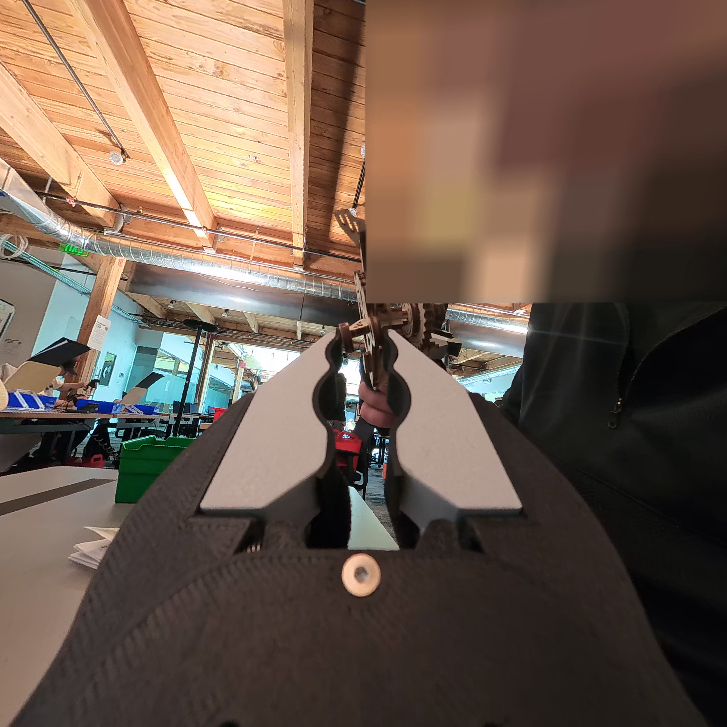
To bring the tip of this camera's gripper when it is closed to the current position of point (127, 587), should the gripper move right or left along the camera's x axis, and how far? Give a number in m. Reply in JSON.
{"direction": "left", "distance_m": 0.040}

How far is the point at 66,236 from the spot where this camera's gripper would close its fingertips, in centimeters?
509.7

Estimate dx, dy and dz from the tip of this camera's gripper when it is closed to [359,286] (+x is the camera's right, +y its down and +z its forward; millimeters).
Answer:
(-2, -26, 10)

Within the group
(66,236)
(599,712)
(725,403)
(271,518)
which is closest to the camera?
(599,712)

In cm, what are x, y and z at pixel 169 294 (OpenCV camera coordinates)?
(-281.1, -99.6, 441.8)

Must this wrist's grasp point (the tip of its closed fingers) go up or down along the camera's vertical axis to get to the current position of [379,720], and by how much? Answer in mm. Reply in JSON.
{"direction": "down", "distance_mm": 58}

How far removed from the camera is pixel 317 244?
14.961ft

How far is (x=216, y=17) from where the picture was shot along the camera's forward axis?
2060 mm

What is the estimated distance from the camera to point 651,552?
0.193m

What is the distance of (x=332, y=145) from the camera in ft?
9.571

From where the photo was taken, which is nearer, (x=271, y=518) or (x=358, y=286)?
(x=271, y=518)

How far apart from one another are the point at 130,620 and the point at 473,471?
6.7cm

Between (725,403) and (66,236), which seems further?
(66,236)

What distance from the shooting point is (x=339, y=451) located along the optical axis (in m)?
2.322

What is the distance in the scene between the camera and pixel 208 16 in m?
2.058

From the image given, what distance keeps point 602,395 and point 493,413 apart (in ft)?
0.788

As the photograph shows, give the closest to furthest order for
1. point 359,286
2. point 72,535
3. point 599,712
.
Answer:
point 599,712 < point 359,286 < point 72,535

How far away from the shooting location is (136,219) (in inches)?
166.49

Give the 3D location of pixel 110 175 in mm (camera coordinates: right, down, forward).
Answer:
(-2993, -2223, 3606)

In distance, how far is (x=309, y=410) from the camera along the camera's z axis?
0.087m

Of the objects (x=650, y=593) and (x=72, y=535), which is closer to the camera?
(x=650, y=593)

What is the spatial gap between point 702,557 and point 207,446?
26.4 centimetres

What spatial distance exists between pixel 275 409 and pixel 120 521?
1.784 feet

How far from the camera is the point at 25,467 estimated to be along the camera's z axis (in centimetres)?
216.7

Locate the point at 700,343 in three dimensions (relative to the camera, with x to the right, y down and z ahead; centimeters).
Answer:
(22.0, -1.3, 19.9)

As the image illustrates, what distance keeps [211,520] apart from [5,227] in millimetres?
6316

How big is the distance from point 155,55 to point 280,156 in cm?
110.0
